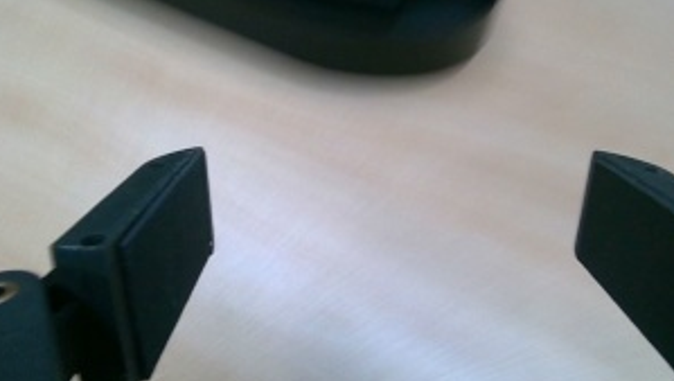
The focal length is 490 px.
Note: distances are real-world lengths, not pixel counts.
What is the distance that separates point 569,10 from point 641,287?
0.255 metres

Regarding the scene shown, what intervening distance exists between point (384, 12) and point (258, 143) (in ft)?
0.352

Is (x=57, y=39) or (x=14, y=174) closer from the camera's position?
(x=14, y=174)

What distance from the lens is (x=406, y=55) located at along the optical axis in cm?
21.0

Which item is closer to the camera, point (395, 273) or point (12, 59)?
point (395, 273)

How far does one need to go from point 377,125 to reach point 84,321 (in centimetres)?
15.1

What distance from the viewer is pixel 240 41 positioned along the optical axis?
0.732ft

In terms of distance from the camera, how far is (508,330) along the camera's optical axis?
153 millimetres

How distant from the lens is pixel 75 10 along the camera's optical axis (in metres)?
0.226

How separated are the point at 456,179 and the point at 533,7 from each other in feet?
0.505

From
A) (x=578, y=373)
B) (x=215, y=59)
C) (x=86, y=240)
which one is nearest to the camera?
(x=86, y=240)

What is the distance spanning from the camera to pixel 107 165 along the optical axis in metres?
0.174

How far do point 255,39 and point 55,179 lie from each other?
10.0 centimetres

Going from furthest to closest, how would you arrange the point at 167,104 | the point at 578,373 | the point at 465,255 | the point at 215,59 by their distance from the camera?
the point at 215,59, the point at 167,104, the point at 465,255, the point at 578,373

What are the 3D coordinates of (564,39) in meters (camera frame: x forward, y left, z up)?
(0.262, -0.126, 0.084)

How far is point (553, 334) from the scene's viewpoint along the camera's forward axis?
0.153 metres

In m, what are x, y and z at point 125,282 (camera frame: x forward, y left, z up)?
(0.068, 0.029, -0.012)

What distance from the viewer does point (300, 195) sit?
0.576 ft

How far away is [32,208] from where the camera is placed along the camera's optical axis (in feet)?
0.526

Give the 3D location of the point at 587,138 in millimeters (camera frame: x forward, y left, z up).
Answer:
(213, -111, 23)

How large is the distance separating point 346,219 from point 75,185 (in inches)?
3.62

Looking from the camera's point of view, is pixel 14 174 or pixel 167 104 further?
pixel 167 104

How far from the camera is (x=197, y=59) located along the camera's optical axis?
0.703 feet
